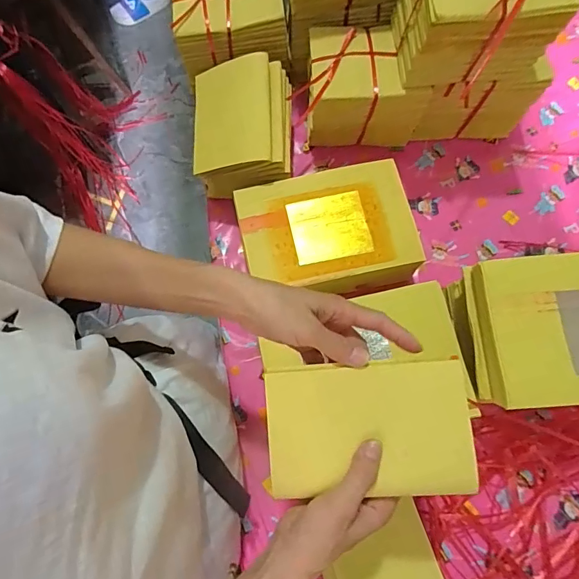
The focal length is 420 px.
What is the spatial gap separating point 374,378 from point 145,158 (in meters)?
1.411

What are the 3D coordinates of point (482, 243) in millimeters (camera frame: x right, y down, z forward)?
(294, -71, 655)

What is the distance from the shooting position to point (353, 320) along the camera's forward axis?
36.1 cm

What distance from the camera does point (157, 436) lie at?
0.328m

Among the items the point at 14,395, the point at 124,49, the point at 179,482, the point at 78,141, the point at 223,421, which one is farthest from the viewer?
the point at 124,49

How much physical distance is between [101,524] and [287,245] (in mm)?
398

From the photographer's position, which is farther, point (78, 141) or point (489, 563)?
point (78, 141)

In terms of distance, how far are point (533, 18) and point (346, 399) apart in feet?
1.493

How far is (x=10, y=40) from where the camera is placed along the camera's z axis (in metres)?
0.918

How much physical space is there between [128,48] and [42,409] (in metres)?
1.885

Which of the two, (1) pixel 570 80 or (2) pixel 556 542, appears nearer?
(2) pixel 556 542

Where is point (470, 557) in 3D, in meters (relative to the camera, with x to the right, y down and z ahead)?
(0.225, 0.336, 0.542)

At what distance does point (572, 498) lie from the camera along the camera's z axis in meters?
0.577

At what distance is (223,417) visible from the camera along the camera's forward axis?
48.6 centimetres

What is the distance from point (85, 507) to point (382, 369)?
23.5cm

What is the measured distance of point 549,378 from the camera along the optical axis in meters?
0.447

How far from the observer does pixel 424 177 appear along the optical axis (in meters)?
0.678

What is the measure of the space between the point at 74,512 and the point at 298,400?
0.601 ft

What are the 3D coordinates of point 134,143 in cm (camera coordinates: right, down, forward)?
(-57.6, -54.0, 152.7)

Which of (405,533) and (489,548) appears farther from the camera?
(489,548)

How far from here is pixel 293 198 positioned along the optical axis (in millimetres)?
577

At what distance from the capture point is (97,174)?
142.5 centimetres

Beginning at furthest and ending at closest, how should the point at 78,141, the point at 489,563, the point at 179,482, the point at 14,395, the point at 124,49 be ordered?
the point at 124,49, the point at 78,141, the point at 489,563, the point at 179,482, the point at 14,395
